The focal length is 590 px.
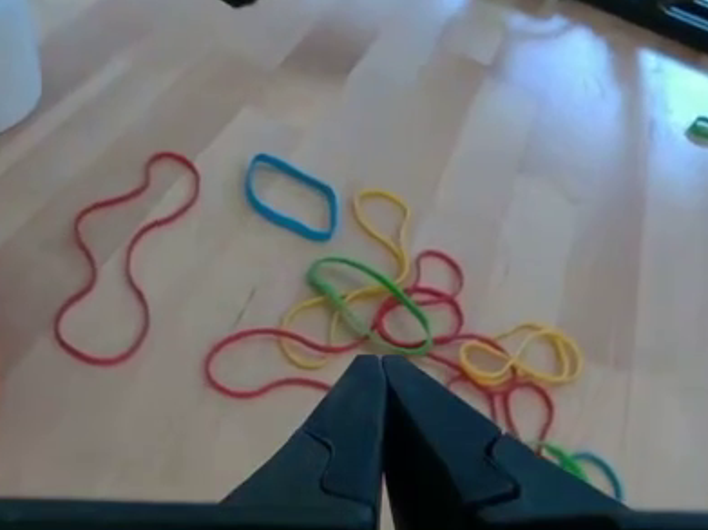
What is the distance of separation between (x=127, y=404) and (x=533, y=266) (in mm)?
250

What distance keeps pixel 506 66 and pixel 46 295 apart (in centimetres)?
40.6

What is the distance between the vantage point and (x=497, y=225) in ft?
1.27

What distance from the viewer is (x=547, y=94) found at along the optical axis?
1.635 ft

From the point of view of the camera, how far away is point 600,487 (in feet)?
0.96

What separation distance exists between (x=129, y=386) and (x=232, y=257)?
0.09 m

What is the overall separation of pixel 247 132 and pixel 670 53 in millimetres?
457

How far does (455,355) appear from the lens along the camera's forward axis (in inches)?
12.41

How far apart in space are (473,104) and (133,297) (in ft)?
0.99

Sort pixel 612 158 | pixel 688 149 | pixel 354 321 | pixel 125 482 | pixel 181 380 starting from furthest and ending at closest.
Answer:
pixel 688 149
pixel 612 158
pixel 354 321
pixel 181 380
pixel 125 482

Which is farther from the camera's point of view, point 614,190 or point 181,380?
point 614,190

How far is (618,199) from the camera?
435 mm

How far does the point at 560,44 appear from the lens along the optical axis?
556 millimetres

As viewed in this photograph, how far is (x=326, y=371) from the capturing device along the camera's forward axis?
0.29 m

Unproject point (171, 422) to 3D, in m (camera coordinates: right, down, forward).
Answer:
(-0.081, 0.070, 0.253)

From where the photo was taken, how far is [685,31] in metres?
0.61

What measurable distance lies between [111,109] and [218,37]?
0.11 meters

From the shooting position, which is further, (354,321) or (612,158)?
(612,158)

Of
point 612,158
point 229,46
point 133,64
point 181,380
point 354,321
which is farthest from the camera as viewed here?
point 612,158

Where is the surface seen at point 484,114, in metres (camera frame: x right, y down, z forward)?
(0.098, -0.114, 0.458)

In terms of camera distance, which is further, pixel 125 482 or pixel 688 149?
pixel 688 149

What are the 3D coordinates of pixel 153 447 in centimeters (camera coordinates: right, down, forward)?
(-8.7, 7.9, 24.4)

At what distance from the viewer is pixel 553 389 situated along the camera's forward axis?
320 millimetres
